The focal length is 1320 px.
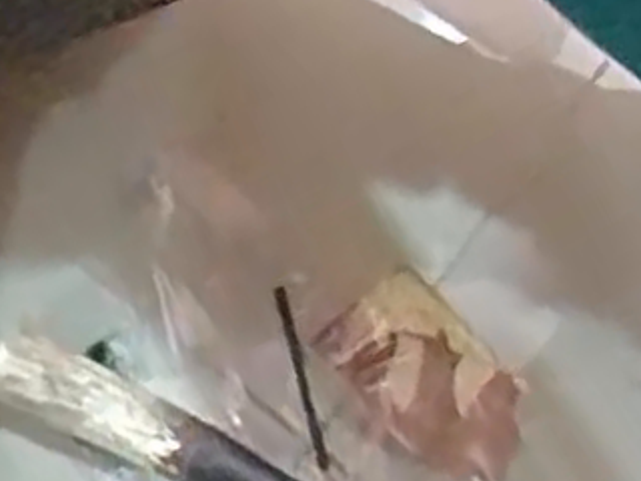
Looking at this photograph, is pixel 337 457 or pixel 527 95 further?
pixel 527 95

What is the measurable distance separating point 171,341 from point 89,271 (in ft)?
0.141

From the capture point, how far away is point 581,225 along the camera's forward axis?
1.892ft

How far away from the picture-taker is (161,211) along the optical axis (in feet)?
1.731

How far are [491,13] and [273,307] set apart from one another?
170 mm

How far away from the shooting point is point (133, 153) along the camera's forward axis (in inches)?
21.00

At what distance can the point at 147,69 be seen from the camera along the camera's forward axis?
54.0 centimetres

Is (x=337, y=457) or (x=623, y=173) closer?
(x=337, y=457)

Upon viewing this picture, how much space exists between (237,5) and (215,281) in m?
0.120

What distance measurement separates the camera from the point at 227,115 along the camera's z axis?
54.1 centimetres

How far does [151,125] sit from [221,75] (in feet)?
0.119

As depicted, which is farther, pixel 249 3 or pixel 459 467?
pixel 249 3

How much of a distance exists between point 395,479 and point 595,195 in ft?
0.524

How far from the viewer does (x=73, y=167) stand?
0.533 meters

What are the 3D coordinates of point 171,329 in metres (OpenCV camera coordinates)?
(-0.059, 0.035, 0.519)

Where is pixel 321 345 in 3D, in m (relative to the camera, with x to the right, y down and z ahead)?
(0.000, 0.041, 0.520)

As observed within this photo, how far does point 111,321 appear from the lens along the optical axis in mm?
519

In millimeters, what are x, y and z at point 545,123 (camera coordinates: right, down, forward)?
(99, -52, 585)

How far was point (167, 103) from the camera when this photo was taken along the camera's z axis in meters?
0.537

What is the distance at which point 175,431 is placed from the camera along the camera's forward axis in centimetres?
48.2

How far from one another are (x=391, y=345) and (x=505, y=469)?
0.210 feet
